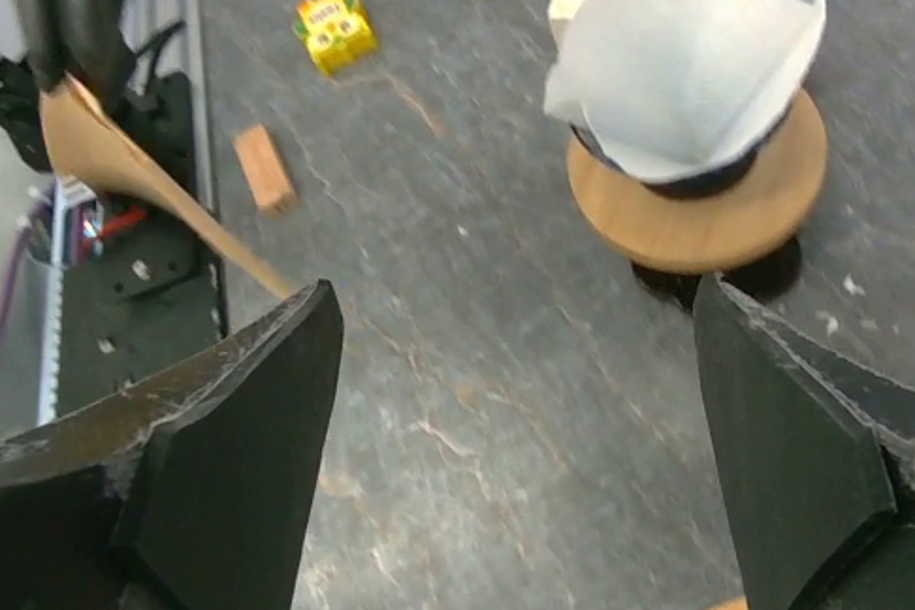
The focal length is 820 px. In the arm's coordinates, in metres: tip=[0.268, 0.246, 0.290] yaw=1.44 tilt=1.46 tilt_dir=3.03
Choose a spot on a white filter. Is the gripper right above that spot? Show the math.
White filter: pixel (686, 53)
Spot straight below the gripper: (657, 560)
Offset right in the image ≈ 0.043 m
Offset up in the image ≈ 0.182 m
Image right, in the arm's axes = (cos(yaw), sin(yaw)) = (cos(1.44), sin(1.44)) = (0.130, 0.991)
Image up, in the arm's axes = (-sin(yaw), cos(yaw)) = (-0.991, 0.130)
Move = offset right × image right + offset up × image up = 0.043 × (0.130, 0.991) + 0.182 × (-0.991, 0.130) = (-0.175, 0.066) m
Target = tip + move = (0.268, 0.246) + (-0.175, 0.066) = (0.093, 0.312) m
Length of the move = √((-0.175)² + 0.066²) = 0.187 m
Lined up (within 0.02 m)? 0.187 ≥ 0.02, so no
